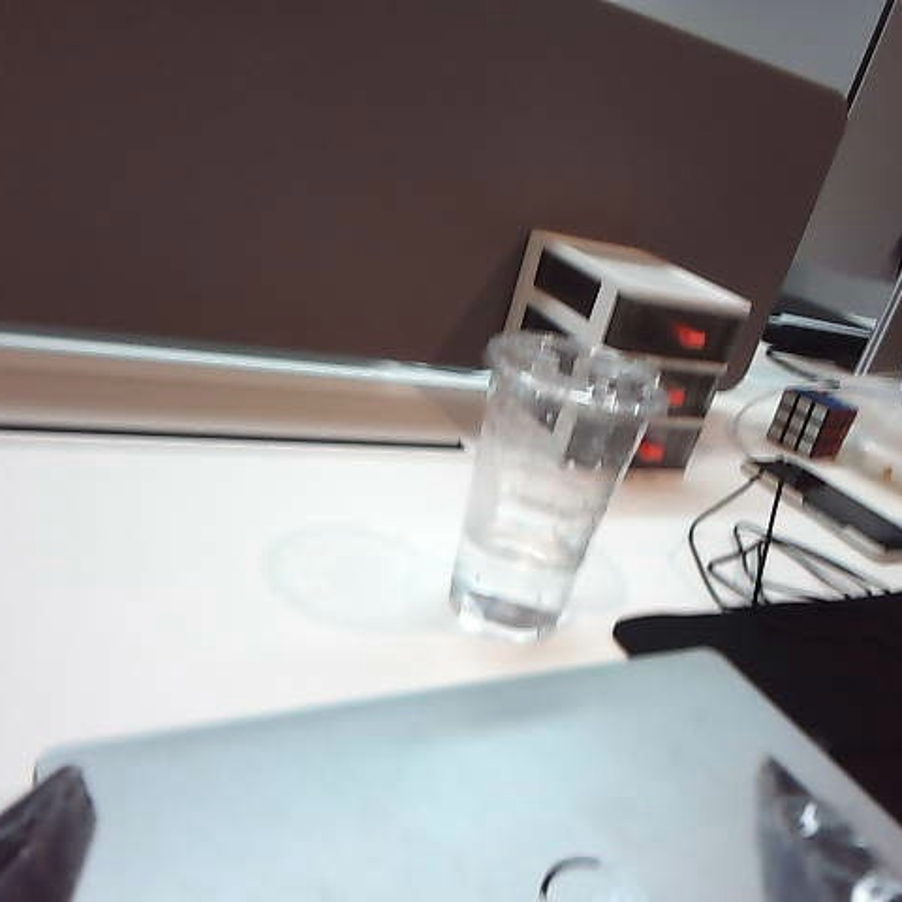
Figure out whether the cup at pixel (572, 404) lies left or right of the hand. For alignment with the cup at pixel (572, 404), the direction of travel is right.
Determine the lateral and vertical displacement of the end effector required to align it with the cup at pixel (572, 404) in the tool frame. The in-plane displacement from the gripper axis to the cup at pixel (572, 404) amounts to 1.5 in to the right and 3.5 in down.
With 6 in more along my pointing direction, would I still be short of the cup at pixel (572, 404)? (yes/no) Yes
